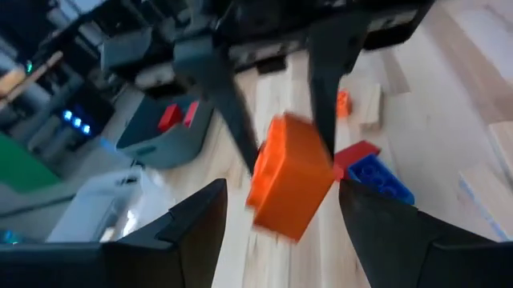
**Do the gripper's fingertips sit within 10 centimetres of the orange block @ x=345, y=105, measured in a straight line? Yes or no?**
no

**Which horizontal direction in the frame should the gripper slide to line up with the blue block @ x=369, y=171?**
right

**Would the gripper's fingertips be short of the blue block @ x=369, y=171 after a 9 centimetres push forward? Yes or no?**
yes

